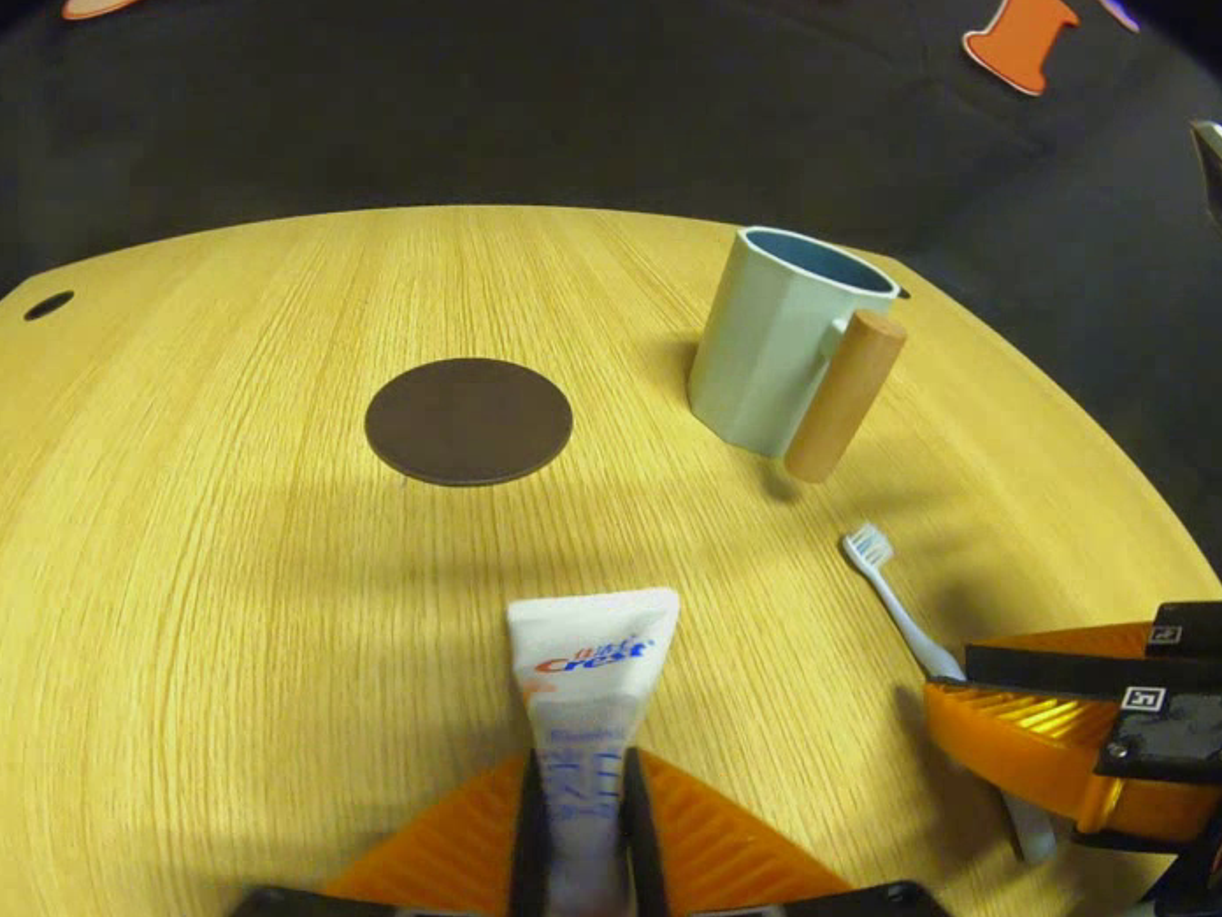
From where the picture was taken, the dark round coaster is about 251 mm away.
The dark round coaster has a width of 99 mm.
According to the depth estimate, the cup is 206 mm from the camera.
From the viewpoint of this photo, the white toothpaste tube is 167 mm away.
